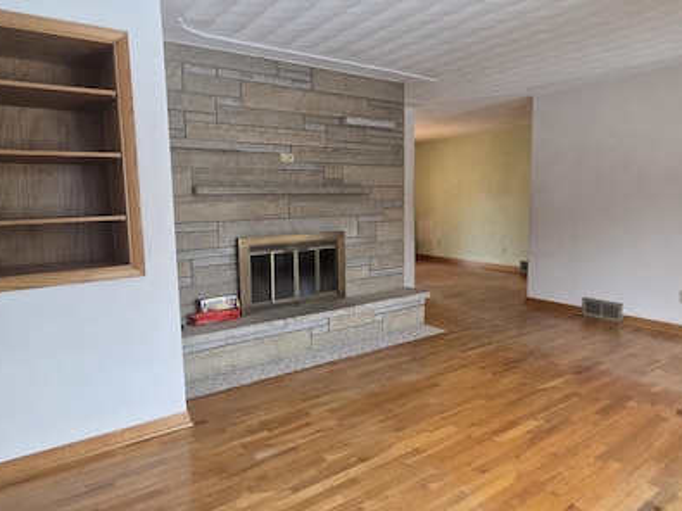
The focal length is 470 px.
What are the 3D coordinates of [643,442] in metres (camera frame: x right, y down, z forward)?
(1.45, 0.90, 2.25)

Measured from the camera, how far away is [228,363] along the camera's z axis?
320 cm

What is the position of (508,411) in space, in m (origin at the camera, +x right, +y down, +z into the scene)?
(0.92, 0.86, 2.59)

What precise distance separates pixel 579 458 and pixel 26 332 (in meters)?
2.51

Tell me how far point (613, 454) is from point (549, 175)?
3.36 metres

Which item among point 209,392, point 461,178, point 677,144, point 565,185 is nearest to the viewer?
point 209,392

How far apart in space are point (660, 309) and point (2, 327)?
4776 mm

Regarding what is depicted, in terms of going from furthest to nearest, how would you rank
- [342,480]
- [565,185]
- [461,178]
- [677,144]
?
[461,178], [565,185], [677,144], [342,480]

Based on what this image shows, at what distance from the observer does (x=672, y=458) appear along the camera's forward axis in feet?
6.93

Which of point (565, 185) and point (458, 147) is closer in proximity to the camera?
point (565, 185)

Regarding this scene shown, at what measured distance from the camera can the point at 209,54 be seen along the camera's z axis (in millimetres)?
3311

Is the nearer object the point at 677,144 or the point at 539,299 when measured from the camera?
the point at 677,144

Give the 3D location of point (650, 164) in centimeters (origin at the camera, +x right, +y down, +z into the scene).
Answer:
(271, -79, 410)

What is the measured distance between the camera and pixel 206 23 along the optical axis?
9.40ft

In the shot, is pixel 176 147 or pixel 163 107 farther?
pixel 176 147

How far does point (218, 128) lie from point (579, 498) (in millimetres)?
3036

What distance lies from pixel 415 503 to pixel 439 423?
672mm

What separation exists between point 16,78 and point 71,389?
58.5 inches

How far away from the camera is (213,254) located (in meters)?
3.45

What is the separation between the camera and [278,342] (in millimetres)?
3414

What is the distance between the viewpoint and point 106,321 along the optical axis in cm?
225

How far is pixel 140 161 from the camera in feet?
7.37

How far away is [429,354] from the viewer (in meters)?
3.54
